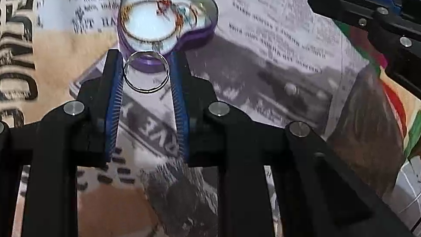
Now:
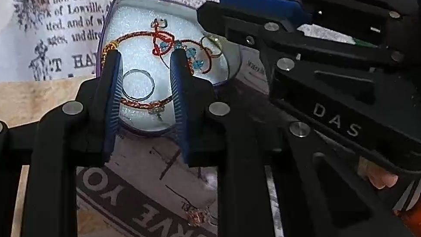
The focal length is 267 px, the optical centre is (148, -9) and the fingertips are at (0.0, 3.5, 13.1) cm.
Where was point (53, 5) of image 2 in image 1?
out of view
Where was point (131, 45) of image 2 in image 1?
[141, 8]
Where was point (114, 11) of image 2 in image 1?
out of view
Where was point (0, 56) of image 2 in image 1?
[52, 13]
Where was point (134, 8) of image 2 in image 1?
out of view
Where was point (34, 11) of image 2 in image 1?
out of view
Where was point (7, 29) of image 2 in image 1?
out of view
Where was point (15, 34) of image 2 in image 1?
[63, 0]
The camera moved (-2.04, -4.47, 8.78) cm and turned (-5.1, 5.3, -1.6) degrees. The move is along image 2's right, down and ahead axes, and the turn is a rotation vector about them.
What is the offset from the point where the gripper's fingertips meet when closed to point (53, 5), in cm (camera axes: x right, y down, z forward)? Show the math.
Same point in image 1: out of view, so can't triangulate
Depth by eye ≈ 19.4 cm
Right of the camera ≈ -7.3 cm
Down from the camera ≈ 1.1 cm
Offset = (right, down, depth) - fingertips = (-7.3, 1.1, 19.4) - (0.0, 3.5, 13.1) = (-7.3, -2.4, 6.3) cm
Would the fingertips close on that exact spot? no
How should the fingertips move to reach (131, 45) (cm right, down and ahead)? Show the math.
Same point in image 1: (141, 8)
Lens distortion: small
With the camera's turn undone = (141, 8) rotated by (5.1, -5.3, 1.6) degrees = (116, -16)
Parallax in y = -16 - 45 = -61 px
Pixels from centre = -16 - (-9) = -7 px
Depth = (focal length × move down - pixels from centre × move ahead) / parallax = (267 × (-4.47) - (-7) × 8.78) / (-61) = (-1193.49 - (-61.46)) / (-61) = -1132.03 / (-61) = 18.6 cm
Right of the camera = (x - centre x) × depth / focal length = (131 - 148) × 18.6 / 267 = -1.2 cm
Down from the camera = (y - centre y) × depth / focal length = (45 - (-9)) × 18.6 / 267 = 3.8 cm
Offset = (right, down, depth) - fingertips = (-1.2, 3.8, 18.6) - (0.0, 3.5, 13.1) = (-1.2, 0.3, 5.5) cm
Would the fingertips close on that exact spot? no
